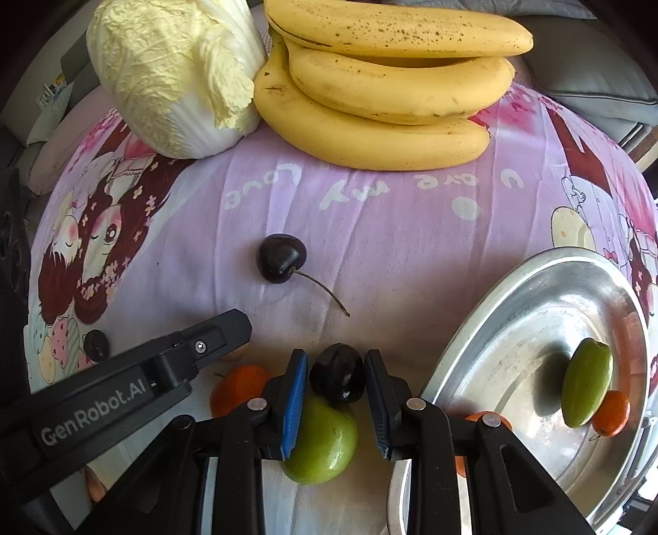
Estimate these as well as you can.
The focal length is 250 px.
1. Camera distance of the spot at pixel (442, 322)? Tell me briefly.
125 millimetres.
2. Find the depth of the dark cherry at (337, 373). Tell me briefly.
I'd say 109 millimetres.
3. Which sits further from the lens, the stem at (320, 284) or the green apple at (323, 443)? Tell me briefly.
I think the stem.
4. Report the point-to-point distance between the stem at (320, 284) and the steel plate at (506, 371). Tell me briefly.
~121 millimetres
5. In terms of distance to the camera, which is greater: the spot at pixel (444, 235) or the spot at pixel (464, 431)? Tell me briefly.
That would be the spot at pixel (444, 235).
6. How much more remote from the camera is the spot at pixel (123, 340) than the steel plate at (506, 371)? Tell me briefly.
Close to 30 millimetres.
